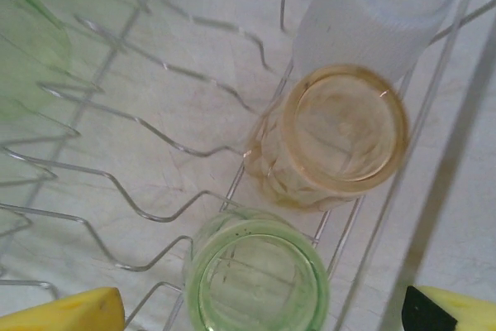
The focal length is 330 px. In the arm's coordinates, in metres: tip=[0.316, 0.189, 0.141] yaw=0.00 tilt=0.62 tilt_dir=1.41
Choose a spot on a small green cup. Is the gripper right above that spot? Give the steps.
Small green cup: pixel (256, 288)
Going straight down, the gripper lands at: (241, 261)
Error right in the picture ≈ 0.011 m
Error up in the picture ≈ -0.018 m
Picture right, in the arm's axes = (cos(yaw), sin(yaw)) = (cos(0.00), sin(0.00)) = (1.000, 0.000)
Picture up, in the arm's axes = (-sin(yaw), cos(yaw)) = (0.000, 1.000)
Move = error right * picture right + error up * picture up = 0.011 * (1.000, 0.000) + (-0.018) * (0.000, 1.000) = (0.011, -0.018) m
Target = tip + move = (0.316, 0.189) + (0.011, -0.018) = (0.327, 0.171) m
Length of the move = sqrt(0.011^2 + (-0.018)^2) = 0.021 m
Lined up (within 0.02 m)? 0.021 >= 0.02, so no
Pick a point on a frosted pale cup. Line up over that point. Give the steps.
Frosted pale cup: pixel (370, 19)
Going straight down, the gripper lands at: (241, 261)
Error right in the picture ≈ 0.052 m
Error up in the picture ≈ 0.112 m
Picture right, in the arm's axes = (cos(yaw), sin(yaw)) = (cos(0.00), sin(0.00)) = (1.000, 0.000)
Picture up, in the arm's axes = (-sin(yaw), cos(yaw)) = (0.000, 1.000)
Move = error right * picture right + error up * picture up = 0.052 * (1.000, 0.000) + 0.112 * (0.000, 1.000) = (0.052, 0.112) m
Target = tip + move = (0.316, 0.189) + (0.052, 0.112) = (0.368, 0.301) m
Length of the move = sqrt(0.052^2 + 0.112^2) = 0.123 m
Lined up before the move (within 0.02 m)? 0.123 >= 0.02, so no
